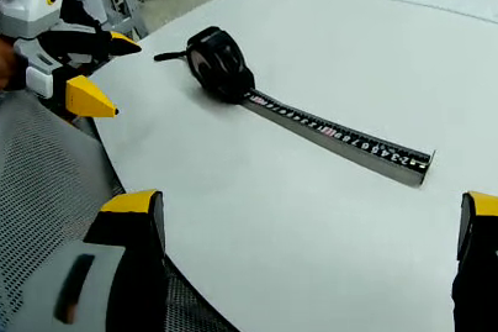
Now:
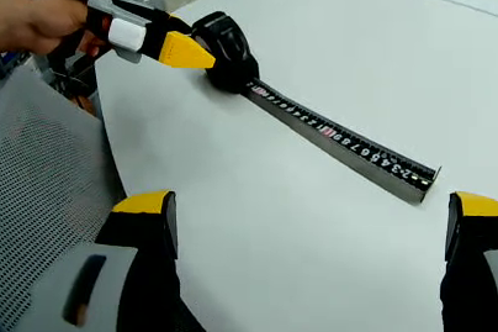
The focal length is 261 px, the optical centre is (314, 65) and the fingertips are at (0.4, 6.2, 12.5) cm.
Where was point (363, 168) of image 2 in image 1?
[363, 159]
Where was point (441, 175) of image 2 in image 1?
[436, 158]
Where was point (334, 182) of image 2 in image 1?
[335, 174]
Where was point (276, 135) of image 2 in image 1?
[276, 138]
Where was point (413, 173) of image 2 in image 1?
[411, 159]
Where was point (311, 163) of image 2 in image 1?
[312, 160]
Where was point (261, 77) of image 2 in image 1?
[257, 87]
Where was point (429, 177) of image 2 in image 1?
[425, 161]
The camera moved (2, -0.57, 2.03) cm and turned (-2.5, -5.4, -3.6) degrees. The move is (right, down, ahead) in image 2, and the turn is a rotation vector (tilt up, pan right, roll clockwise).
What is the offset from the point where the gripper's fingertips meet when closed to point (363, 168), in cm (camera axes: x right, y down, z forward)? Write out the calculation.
Same point in image 1: (363, 159)
Lens distortion: small
Without the rotation = (363, 159) rotated by (2.5, 5.4, 3.6) degrees = (382, 152)
Parallax in x = 382 − 363 = 19 px
Pixels from centre = 382 − 314 = 68 px
Depth = (focal length × move right − pixels from centre × move ahead) / parallax = (261 × 2 − 68 × 2.03) / 19 = (522 − 138.04) / 19 = 383.96 / 19 = 20.2 cm
Right of the camera ≈ 4.0 cm
Down from the camera ≈ 8.5 cm
From the fingertips = (right, down, depth) − fingertips = (4.0, 8.5, 20.2) − (0.4, 6.2, 12.5) = (3.6, 2.3, 7.7) cm
Between the fingers? no
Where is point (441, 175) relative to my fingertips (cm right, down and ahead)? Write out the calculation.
Same point in image 1: (436, 158)
Lens distortion: too large to triangulate
Estimated depth ≈ 18.6 cm
Right of the camera ≈ 10.7 cm
Down from the camera ≈ 9.2 cm
From the fingertips = (right, down, depth) − fingertips = (10.7, 9.2, 18.6) − (0.4, 6.2, 12.5) = (10.3, 3.0, 6.1) cm
Between the fingers? no
